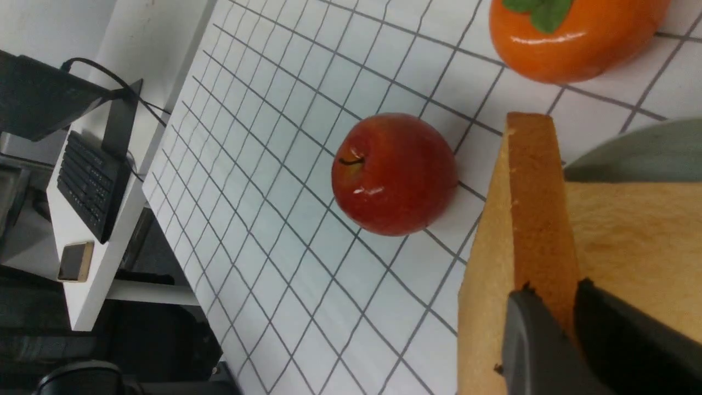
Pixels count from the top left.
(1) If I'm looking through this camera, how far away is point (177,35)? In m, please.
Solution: 0.84 meters.
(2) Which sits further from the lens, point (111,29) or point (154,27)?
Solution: Point (111,29).
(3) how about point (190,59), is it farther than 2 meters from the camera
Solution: No.
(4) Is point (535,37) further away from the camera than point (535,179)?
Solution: Yes.
